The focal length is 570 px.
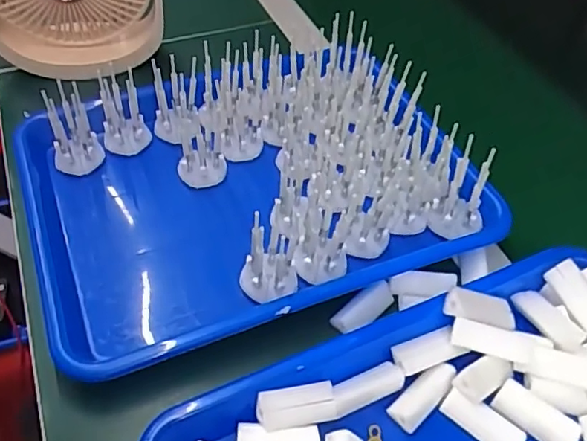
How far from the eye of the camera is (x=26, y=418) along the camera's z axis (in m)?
0.741

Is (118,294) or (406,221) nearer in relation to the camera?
(118,294)

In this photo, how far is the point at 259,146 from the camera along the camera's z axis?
479mm

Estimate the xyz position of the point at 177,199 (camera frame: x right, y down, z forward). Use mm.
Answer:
(-93, -17, 448)

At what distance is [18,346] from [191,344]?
45.9 cm

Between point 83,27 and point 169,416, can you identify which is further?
point 83,27

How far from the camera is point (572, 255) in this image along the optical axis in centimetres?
40.3

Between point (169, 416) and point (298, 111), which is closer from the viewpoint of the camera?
point (169, 416)

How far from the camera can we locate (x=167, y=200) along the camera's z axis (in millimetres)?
448

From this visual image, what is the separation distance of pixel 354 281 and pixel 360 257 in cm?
4.7

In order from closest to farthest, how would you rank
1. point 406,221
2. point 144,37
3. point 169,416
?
1. point 169,416
2. point 406,221
3. point 144,37

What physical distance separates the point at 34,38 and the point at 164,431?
1.264ft

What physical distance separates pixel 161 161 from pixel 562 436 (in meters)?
0.335

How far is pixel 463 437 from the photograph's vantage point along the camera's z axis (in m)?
0.349

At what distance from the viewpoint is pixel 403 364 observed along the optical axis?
36.2 cm

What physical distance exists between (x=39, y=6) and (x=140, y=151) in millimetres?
158

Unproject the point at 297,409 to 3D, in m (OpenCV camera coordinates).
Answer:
(0.002, 0.108, 0.337)

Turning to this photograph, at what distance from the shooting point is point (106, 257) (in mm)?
407

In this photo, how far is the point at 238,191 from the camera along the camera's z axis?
0.452m

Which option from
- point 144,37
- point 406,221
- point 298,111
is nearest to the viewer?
point 406,221

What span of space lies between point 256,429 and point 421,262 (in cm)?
15.6

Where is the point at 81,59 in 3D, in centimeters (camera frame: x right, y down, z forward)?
(-20.0, -15.1, 51.5)

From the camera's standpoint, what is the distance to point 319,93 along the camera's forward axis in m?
0.491
